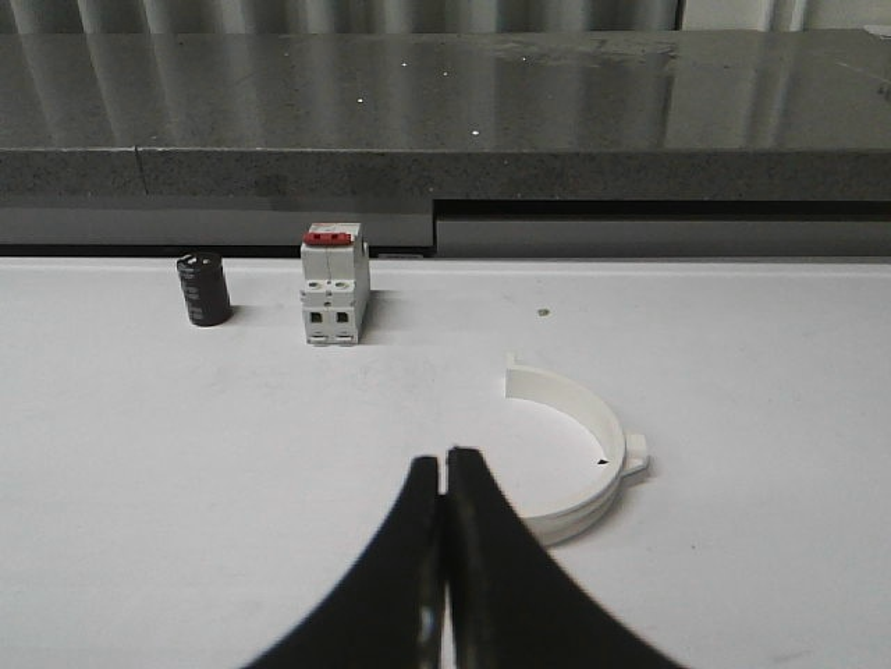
the black cylinder depth (from camera): 18.7in.
length estimate for the black cylinder: 2.1in.
camera range to the white breaker: 17.7in.
